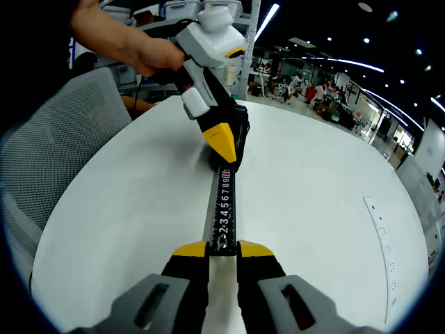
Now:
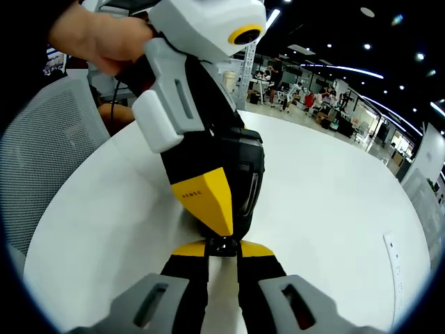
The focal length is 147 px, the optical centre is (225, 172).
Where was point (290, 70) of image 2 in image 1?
[292, 63]
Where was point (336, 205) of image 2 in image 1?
[315, 167]
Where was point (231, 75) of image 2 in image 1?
[231, 69]
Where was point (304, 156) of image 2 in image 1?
[291, 134]
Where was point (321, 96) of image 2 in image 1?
[322, 88]
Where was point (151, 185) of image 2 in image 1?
[175, 147]
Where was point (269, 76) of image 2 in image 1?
[270, 69]
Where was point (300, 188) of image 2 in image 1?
[283, 152]
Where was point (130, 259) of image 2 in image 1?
[161, 189]
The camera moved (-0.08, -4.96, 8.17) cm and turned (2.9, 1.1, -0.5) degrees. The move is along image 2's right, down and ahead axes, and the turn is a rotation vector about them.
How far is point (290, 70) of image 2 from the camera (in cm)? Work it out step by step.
Match in image 1: (292, 63)
Lens distortion: too large to triangulate
Estimated depth ≈ 435.4 cm
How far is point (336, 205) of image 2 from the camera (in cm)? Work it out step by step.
Match in image 1: (315, 167)
Lens distortion: too large to triangulate
Estimated depth ≈ 18.5 cm
